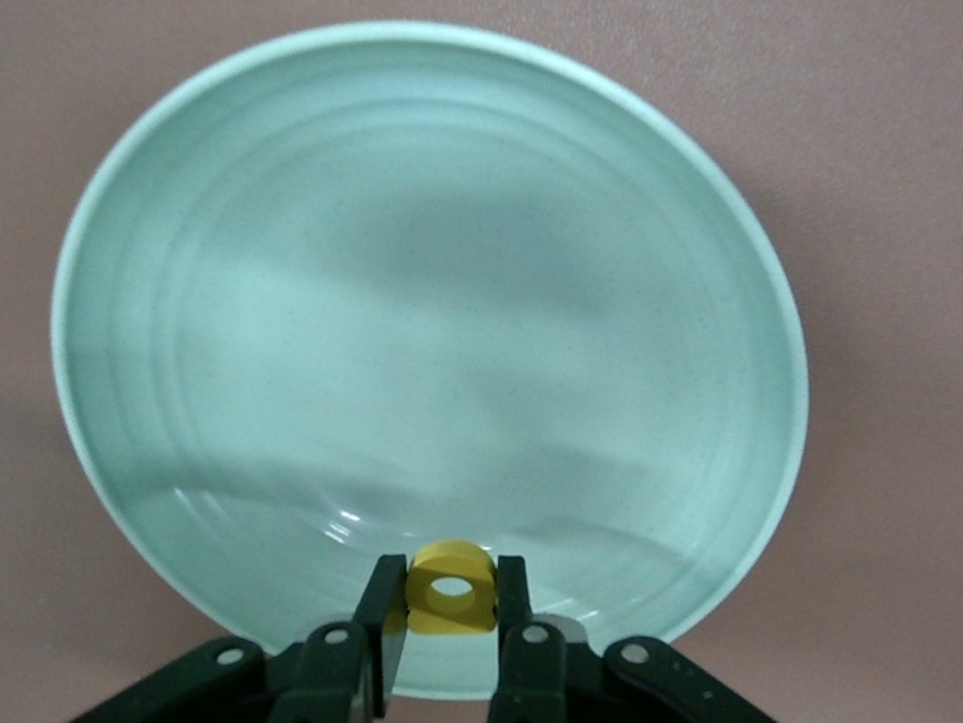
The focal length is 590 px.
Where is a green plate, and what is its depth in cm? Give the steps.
Position in the image: (423, 288)
Edge pixels: (51, 336), (802, 336)
Apparent size = 802 - 51 = 751 px
Actual size ≈ 18.6 cm
Distance = focal length · actual size / apparent size = 590 · 18.6 / 751 = 14.6 cm
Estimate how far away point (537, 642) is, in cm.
11.4
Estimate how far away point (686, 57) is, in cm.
13.7
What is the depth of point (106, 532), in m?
0.214
